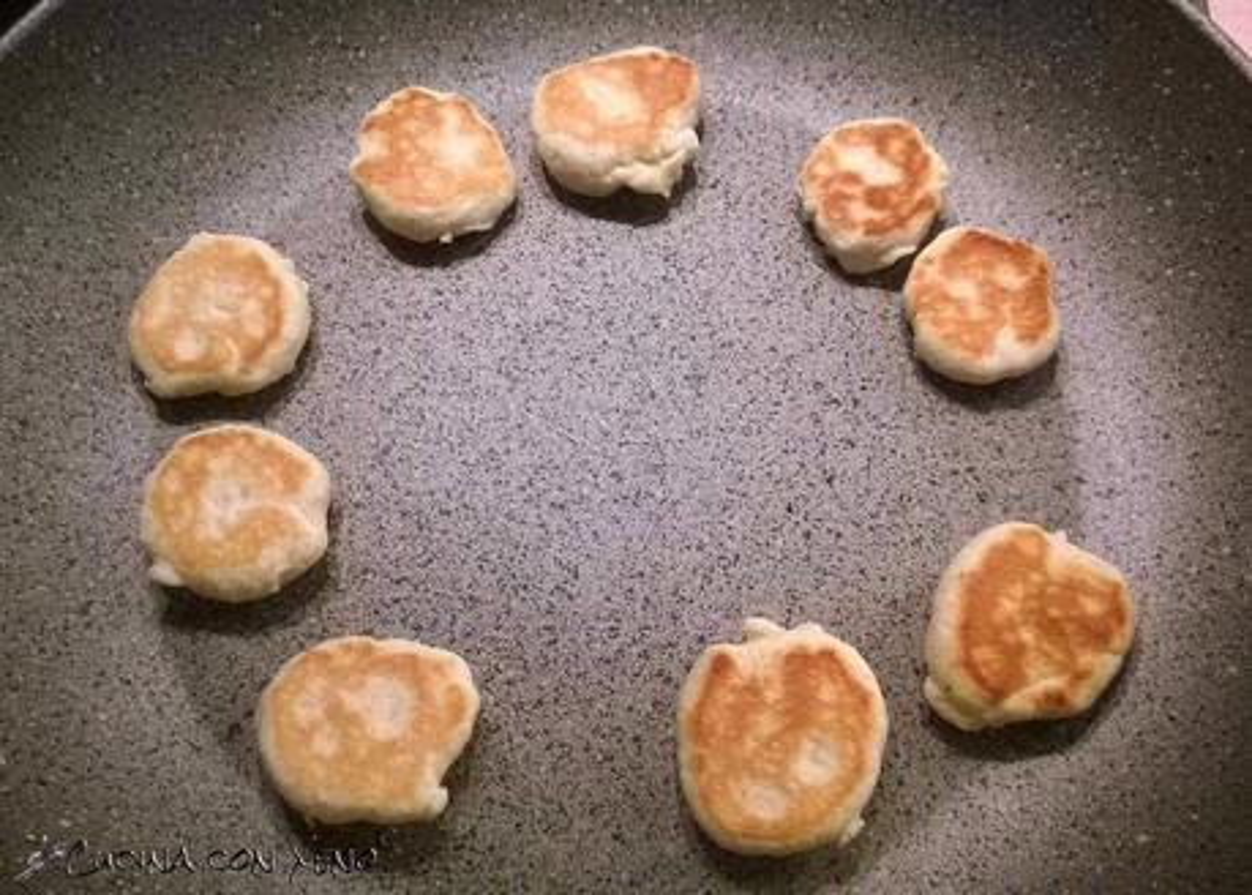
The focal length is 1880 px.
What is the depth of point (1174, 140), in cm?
46.1
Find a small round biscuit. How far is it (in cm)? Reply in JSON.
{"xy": [781, 740], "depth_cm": 39.9}
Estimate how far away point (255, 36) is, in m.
0.474
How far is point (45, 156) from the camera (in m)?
0.457
